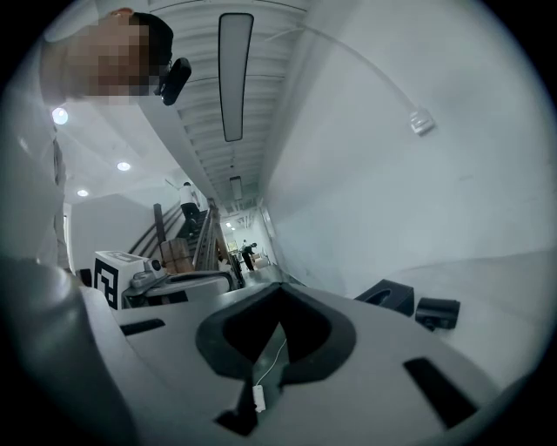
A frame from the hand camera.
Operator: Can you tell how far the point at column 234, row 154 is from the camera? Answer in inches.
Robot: 81.9
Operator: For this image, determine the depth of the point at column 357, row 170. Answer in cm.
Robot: 70.7
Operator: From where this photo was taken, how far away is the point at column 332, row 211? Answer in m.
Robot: 1.049
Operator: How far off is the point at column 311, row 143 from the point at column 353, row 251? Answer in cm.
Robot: 95.7
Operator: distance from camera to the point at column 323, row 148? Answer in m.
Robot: 0.914
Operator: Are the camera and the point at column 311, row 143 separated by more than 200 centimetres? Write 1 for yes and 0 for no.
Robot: 0
